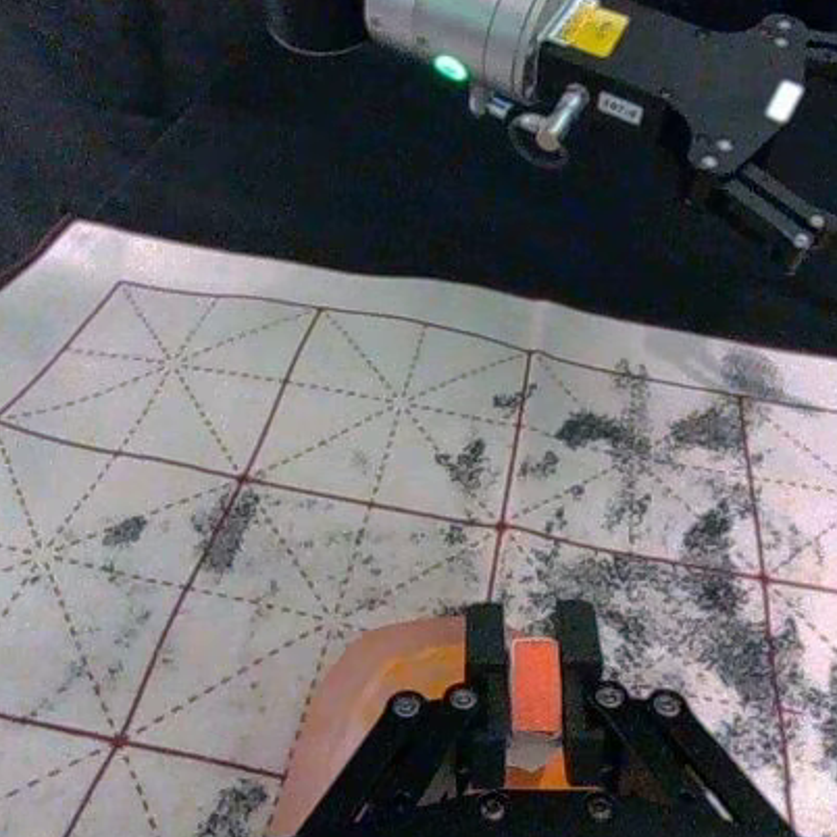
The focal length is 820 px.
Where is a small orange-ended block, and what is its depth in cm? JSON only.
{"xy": [534, 656], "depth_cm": 15.6}
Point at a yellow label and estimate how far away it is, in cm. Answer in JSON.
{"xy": [594, 30], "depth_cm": 31.6}
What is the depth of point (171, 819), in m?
0.221
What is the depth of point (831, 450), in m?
0.357
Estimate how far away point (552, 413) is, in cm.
35.3
